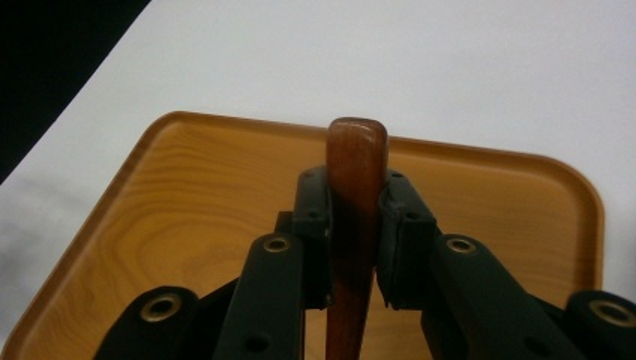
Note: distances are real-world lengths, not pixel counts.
> Length of the straight line joining pixel column 575, row 75 and pixel column 56, row 215?
485 millimetres
> What is the depth value of pixel column 575, row 75?
227 millimetres
> How much more distant than pixel column 329, row 233 is pixel column 84, row 333?
181 millimetres
> I want the one farther from the camera, pixel column 41, row 42 or pixel column 56, row 215.
pixel column 41, row 42
> What's the range from the camera to pixel column 441, row 188?
217 millimetres
> How far apart, point to point, are pixel column 63, row 308 and pixel column 441, row 188?
322 millimetres
